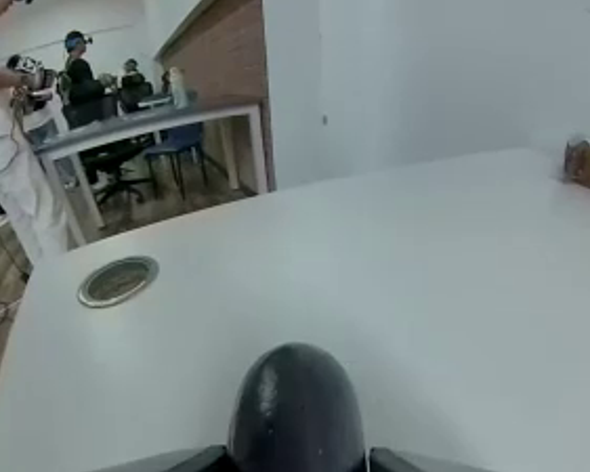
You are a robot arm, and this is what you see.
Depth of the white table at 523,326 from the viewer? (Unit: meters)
0.180 m.
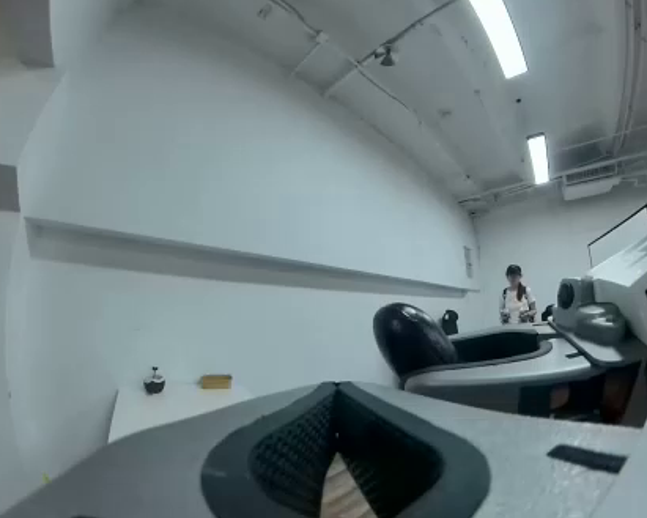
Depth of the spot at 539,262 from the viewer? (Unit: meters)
3.212 m.
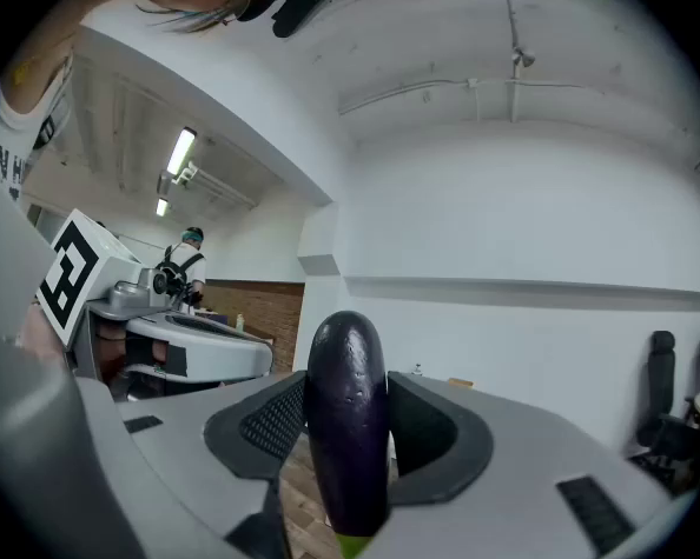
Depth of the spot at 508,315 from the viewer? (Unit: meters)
1.041 m.
